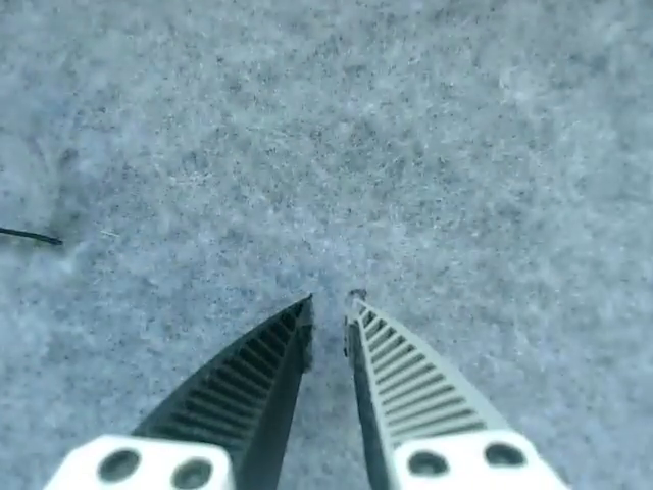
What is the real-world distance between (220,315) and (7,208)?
78 mm

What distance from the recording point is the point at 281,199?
137 mm

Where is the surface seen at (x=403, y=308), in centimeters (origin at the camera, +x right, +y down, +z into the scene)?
(2.2, 1.9, 13.2)

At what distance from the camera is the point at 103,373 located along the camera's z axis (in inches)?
5.56

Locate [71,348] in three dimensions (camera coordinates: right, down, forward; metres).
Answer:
(-0.079, 0.032, 0.143)

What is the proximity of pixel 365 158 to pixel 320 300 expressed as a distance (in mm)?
44

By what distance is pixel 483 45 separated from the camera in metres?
0.13

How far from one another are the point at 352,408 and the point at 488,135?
0.09m

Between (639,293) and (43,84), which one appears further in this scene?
(43,84)

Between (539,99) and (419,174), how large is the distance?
0.128 ft

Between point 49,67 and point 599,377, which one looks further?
point 49,67

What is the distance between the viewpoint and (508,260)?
12.9 cm

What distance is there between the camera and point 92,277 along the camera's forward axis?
0.14 meters

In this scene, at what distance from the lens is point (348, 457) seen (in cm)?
13.2

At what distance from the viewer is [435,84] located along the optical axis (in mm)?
134

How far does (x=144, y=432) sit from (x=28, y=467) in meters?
0.09

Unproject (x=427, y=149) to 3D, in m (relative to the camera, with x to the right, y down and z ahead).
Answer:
(0.029, -0.027, 0.133)

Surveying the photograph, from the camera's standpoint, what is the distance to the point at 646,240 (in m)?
0.12

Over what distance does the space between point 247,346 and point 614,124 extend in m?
0.12

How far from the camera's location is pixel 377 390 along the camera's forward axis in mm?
95
